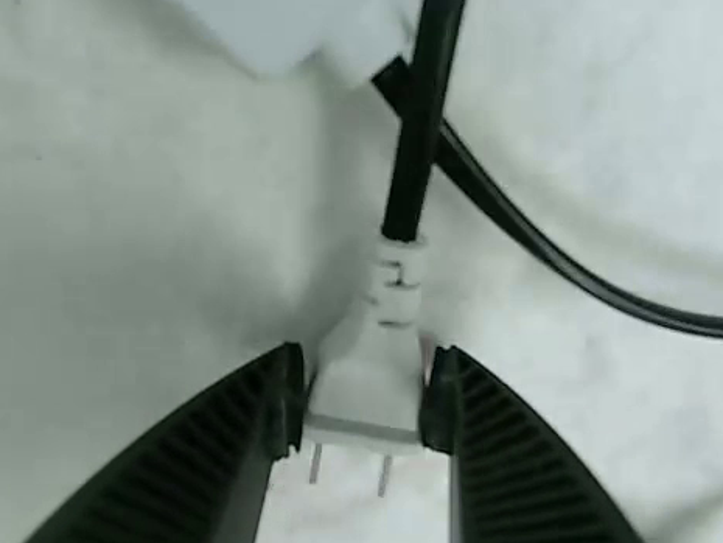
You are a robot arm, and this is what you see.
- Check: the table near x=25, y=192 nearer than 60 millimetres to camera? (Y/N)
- N.
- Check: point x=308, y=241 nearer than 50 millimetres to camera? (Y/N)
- N.
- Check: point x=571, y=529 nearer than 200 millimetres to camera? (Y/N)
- Y.
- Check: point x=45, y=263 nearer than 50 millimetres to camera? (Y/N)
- N.
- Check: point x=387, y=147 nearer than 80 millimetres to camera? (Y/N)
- N.
